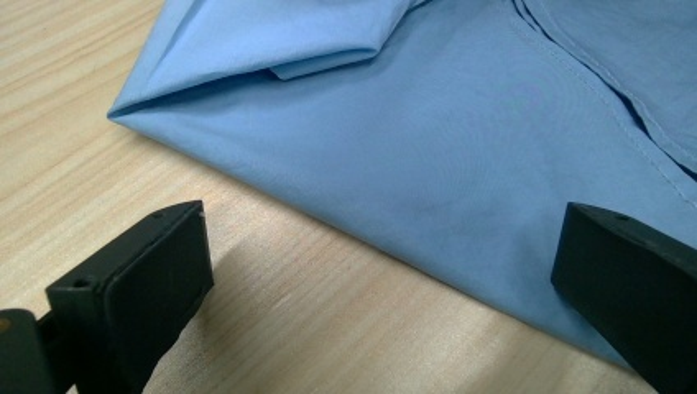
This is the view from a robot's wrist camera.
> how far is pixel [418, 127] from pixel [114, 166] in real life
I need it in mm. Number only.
95
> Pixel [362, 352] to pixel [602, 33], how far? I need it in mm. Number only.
136
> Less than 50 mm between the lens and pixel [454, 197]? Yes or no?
no
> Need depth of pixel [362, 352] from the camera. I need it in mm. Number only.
88
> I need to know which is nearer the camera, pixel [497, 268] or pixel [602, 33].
pixel [497, 268]
